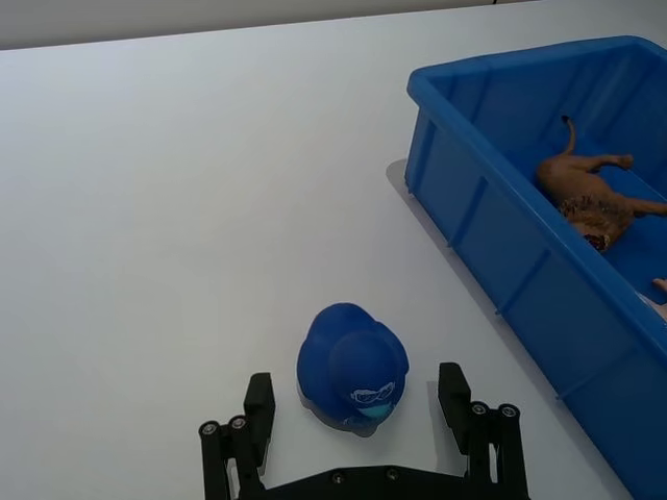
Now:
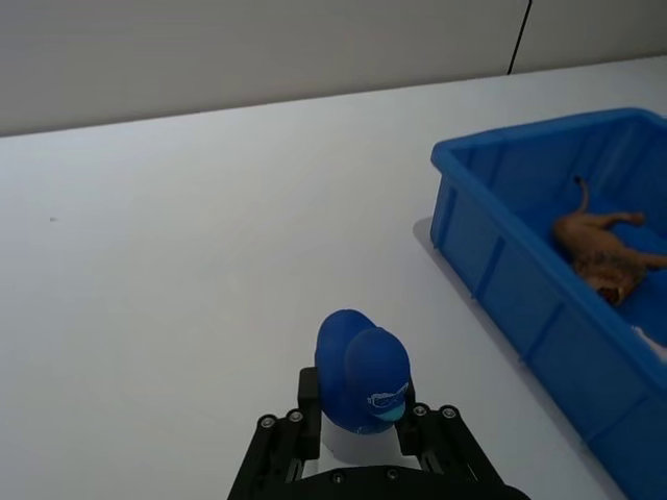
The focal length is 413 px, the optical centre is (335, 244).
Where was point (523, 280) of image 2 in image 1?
[505, 227]
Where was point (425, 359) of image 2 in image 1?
[396, 313]
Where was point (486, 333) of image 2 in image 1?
[462, 284]
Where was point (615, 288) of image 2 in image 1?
[601, 235]
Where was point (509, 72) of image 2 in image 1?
[494, 2]
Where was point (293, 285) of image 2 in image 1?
[252, 234]
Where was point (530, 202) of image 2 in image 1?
[514, 143]
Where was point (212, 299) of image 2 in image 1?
[160, 250]
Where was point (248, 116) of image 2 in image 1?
[204, 42]
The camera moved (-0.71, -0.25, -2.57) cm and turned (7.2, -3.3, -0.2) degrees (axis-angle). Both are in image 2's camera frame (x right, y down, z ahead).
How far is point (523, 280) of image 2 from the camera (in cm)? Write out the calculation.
In image 1: (505, 227)
Lens distortion: small
Corrected for the turn = (505, 227) rotated by (-7.2, 3.3, 0.2) degrees = (534, 280)
Parallax in x = 534 - 523 = 11 px
Pixels from centre = 534 - 335 = 199 px
Depth = (focal length * move right - pixels from centre * move ahead) / parallax = (413 * (-0.71) - 199 * (-2.57)) / 11 = (-293.23 - (-511.43)) / 11 = 218.2 / 11 = 19.8 cm
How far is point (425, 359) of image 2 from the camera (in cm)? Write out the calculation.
In image 1: (396, 313)
Lens distortion: small
Corrected for the turn = (396, 313) rotated by (-7.2, 3.3, 0.2) degrees = (422, 369)
Parallax in y = 369 - 359 = 10 px
Pixels from centre = 369 - 244 = 125 px
Depth = (focal length * move down - pixels from centre * move ahead) / parallax = (413 * (-0.25) - 125 * (-2.57)) / 10 = (-103.25 - (-321.25)) / 10 = 218 / 10 = 21.8 cm
